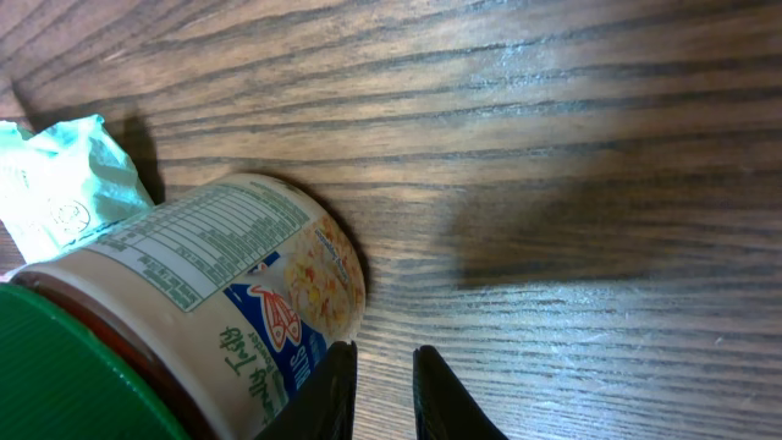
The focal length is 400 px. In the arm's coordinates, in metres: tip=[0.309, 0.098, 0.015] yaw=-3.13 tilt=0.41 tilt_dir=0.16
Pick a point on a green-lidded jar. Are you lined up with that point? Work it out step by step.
Green-lidded jar: pixel (75, 395)
Spot straight below the gripper: (420, 303)
Gap right in the image ≈ -0.035 m
Gap up in the image ≈ 0.022 m (measured in the arm's xy plane; from this camera angle, the point appears below the landing spot)
Image right, in the arm's axes = (cos(yaw), sin(yaw)) = (cos(-3.13), sin(-3.13)) = (-1.000, -0.012)
Image up, in the arm's axes = (-sin(yaw), cos(yaw)) = (0.012, -1.000)
Move = gap right * image right + gap up * image up = -0.035 * (-1.000, -0.012) + 0.022 * (0.012, -1.000) = (0.035, -0.022) m
Goal = tip + move = (0.309, 0.098) + (0.035, -0.022) = (0.344, 0.076) m
Distance to move = sqrt(0.035^2 + (-0.022)^2) = 0.041 m
Lined up (within 0.02 m)? 0.041 >= 0.02, so no
